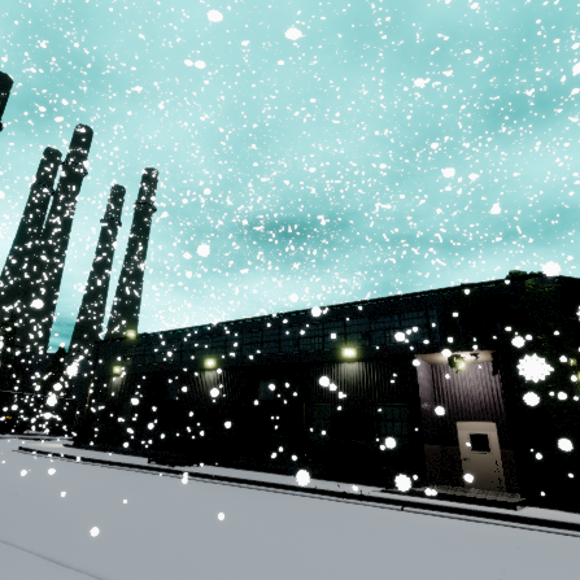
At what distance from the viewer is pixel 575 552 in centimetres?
966

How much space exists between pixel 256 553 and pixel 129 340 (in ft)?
84.8

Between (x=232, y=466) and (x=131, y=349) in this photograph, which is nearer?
(x=232, y=466)

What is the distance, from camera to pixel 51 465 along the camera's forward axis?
749 inches

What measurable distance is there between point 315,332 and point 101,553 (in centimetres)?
1615

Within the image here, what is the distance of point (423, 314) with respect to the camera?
19.0m

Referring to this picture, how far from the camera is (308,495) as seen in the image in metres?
15.0

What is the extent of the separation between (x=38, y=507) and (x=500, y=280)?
1706cm

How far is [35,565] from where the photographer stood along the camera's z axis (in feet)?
14.9

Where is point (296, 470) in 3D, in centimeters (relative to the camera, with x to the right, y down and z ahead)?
(16, 835, 1997)

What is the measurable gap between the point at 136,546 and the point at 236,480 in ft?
35.3

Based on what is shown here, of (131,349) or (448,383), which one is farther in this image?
(131,349)

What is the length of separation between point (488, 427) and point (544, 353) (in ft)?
14.1

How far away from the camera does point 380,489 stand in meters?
16.8

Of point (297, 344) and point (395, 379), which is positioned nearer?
point (395, 379)

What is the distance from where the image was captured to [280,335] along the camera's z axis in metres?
22.9

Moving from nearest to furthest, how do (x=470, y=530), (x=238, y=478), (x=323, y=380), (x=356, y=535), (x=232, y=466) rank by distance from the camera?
(x=323, y=380), (x=356, y=535), (x=470, y=530), (x=238, y=478), (x=232, y=466)

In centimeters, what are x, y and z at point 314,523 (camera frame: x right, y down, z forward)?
(50, 544, 1018)

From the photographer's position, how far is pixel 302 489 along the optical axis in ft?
51.1

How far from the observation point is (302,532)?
906 centimetres

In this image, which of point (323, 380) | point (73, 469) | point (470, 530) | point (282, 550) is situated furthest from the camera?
point (73, 469)

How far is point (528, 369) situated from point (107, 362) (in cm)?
3238

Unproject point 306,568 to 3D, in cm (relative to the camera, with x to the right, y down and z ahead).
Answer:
(20, 410, 645)
